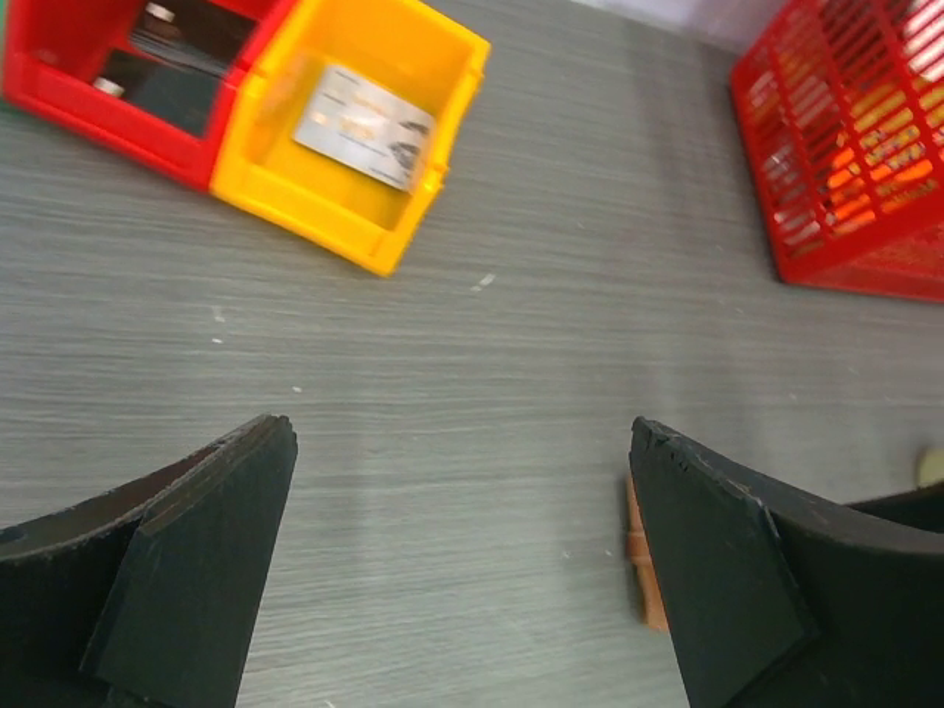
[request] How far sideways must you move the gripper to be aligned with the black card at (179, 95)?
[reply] 7.5 inches left
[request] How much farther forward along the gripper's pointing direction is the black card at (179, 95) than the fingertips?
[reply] about 11.7 inches
